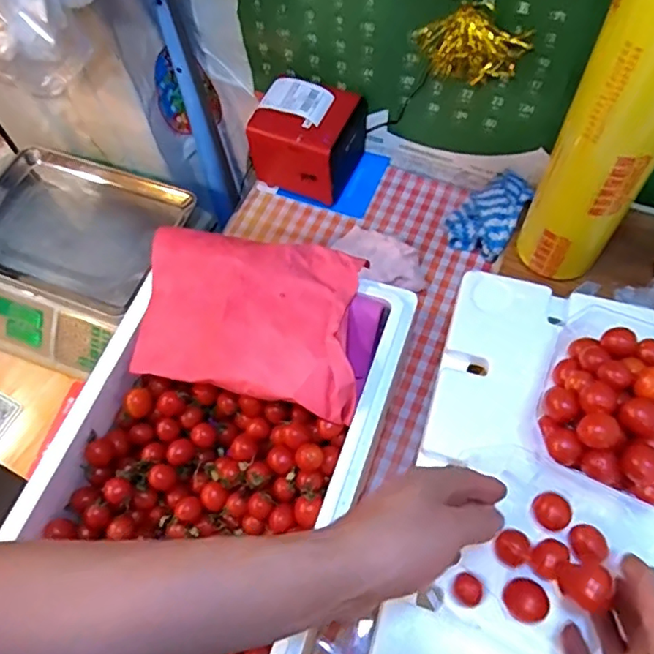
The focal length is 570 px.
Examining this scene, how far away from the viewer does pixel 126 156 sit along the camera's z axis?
3.274ft

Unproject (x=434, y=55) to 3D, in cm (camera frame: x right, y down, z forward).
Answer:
(12.0, -30.2, 63.9)

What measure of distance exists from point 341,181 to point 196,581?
0.64 metres

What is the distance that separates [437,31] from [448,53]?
0.03 meters

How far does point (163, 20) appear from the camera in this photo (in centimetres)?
79.4

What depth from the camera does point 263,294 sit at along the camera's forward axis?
0.61m

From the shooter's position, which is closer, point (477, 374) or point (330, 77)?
point (477, 374)

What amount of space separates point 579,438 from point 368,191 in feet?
1.69

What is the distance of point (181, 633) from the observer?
28.6cm

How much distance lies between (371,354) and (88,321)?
506 mm

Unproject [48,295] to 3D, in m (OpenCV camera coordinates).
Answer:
(-0.445, -0.050, 0.917)

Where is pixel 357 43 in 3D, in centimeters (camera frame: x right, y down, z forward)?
(3.9, -36.4, 73.6)

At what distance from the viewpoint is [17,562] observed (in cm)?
28.3

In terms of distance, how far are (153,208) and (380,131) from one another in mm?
386

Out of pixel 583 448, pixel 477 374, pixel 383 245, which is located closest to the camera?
pixel 583 448

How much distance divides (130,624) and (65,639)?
0.03 metres

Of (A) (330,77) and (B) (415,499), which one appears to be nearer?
(B) (415,499)

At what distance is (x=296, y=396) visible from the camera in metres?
0.56

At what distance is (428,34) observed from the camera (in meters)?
0.62

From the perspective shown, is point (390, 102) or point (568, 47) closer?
point (568, 47)

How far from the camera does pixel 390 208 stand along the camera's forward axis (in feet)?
2.76

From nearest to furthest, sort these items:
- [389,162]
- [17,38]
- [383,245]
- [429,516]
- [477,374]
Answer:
[429,516] < [477,374] < [17,38] < [383,245] < [389,162]

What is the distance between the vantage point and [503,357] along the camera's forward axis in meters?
0.55
